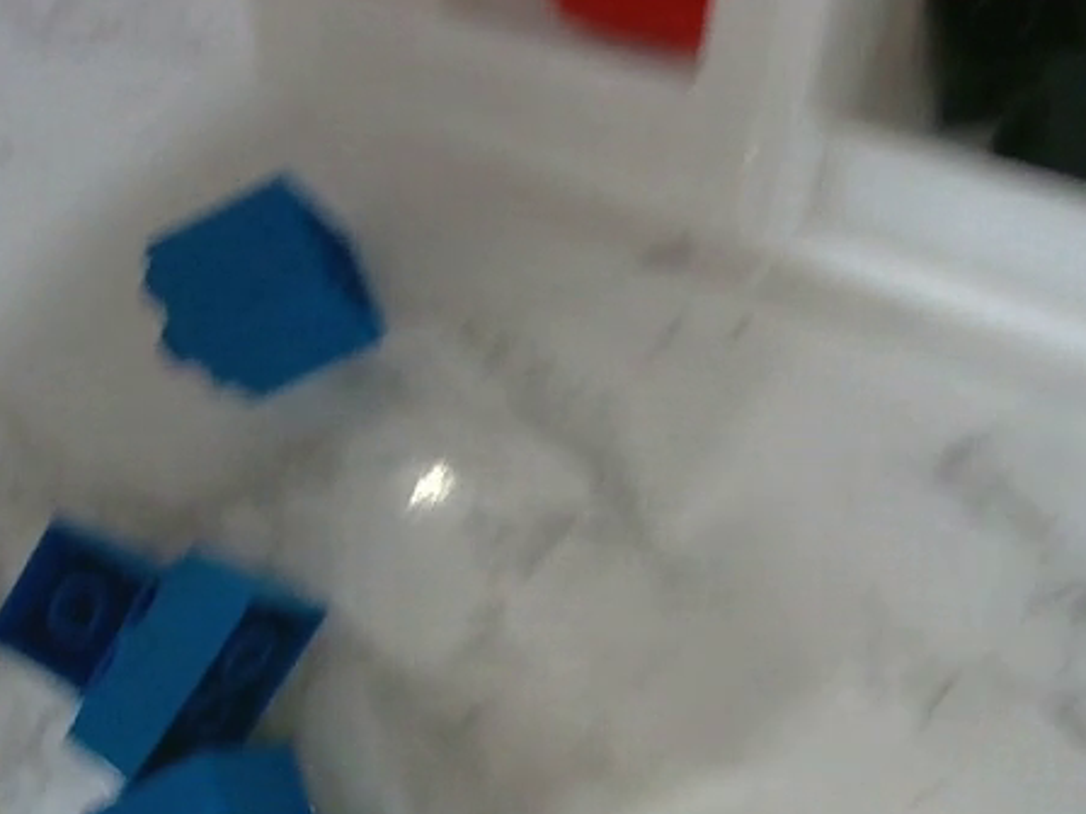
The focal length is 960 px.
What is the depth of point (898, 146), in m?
0.18
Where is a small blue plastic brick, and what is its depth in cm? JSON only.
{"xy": [260, 287], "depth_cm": 21.2}
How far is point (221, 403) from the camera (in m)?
0.24
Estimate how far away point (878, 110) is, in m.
0.23
